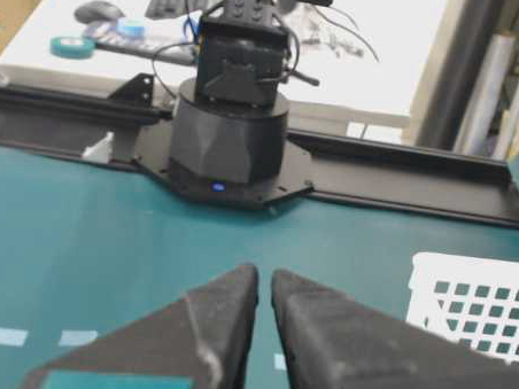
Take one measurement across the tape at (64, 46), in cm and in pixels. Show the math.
Physical size ≈ 7.0 cm
Opposite edges: (51, 48), (94, 48)
Size in the image = 94 − 51 = 43 px
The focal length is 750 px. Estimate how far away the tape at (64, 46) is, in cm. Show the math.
Distance = focal length × physical size / size in the image = 750 × 7.0 / 43 = 122.1 cm
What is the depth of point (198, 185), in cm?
78.0
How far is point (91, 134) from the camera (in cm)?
89.1
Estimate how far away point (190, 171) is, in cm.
80.3
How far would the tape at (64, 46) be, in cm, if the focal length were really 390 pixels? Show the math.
Distance = focal length × physical size / size in the image = 390 × 7.0 / 43 = 63.5 cm
